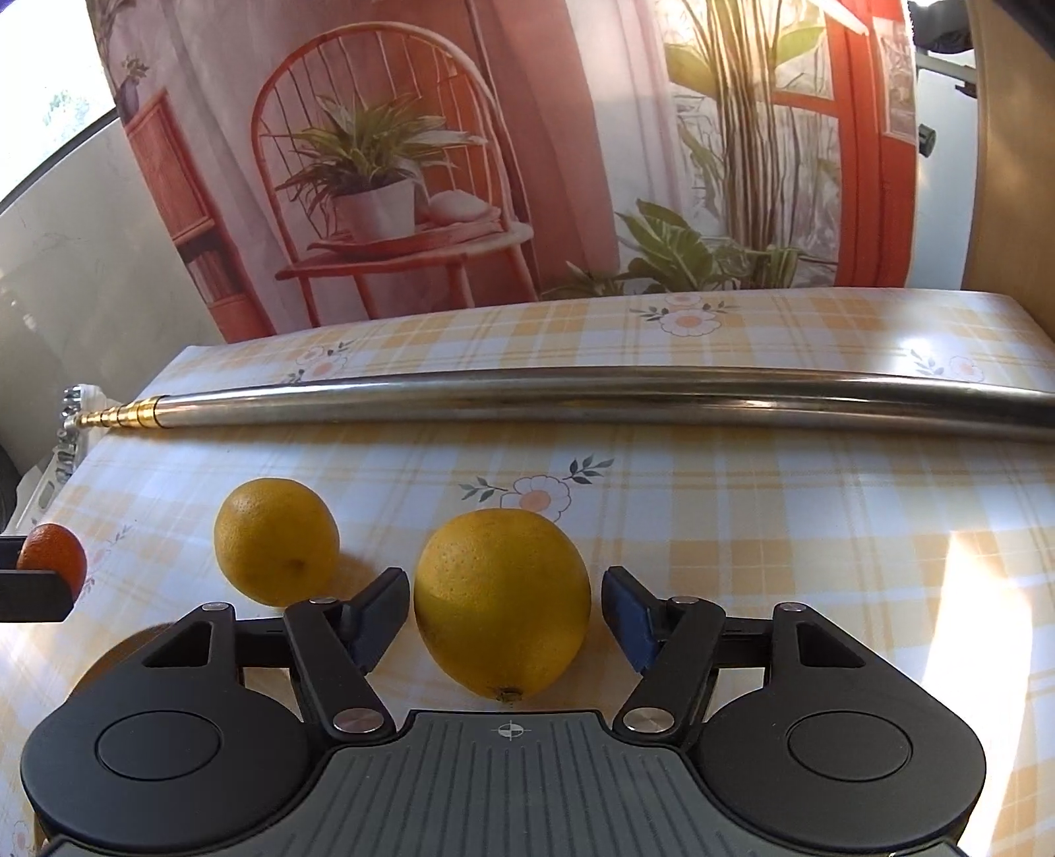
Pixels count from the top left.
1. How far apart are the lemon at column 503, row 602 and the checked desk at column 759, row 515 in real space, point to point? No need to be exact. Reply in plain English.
It comes to 12cm.
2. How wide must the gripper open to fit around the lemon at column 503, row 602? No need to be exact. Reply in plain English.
It measures about 5cm.
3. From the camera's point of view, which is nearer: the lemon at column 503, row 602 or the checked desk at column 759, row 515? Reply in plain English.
The lemon, it seems.
